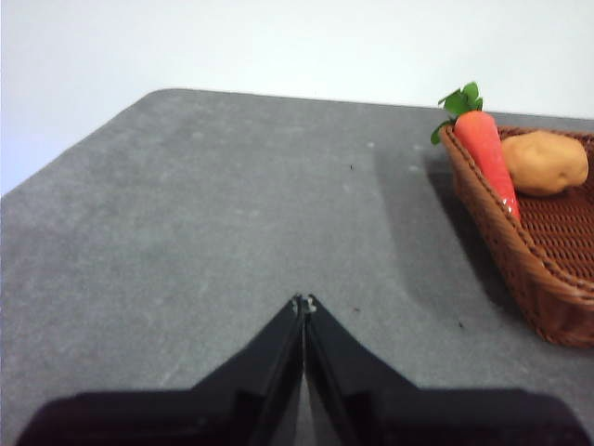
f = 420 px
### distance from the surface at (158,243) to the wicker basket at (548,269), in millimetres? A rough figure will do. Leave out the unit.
282

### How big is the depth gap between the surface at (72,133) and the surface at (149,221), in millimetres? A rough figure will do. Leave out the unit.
396

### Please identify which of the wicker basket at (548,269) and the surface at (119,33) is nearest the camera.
wicker basket at (548,269)

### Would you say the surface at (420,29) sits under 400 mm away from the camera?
no

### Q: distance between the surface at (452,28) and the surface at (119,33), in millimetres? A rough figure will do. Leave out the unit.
535

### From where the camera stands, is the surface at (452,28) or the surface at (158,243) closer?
surface at (158,243)

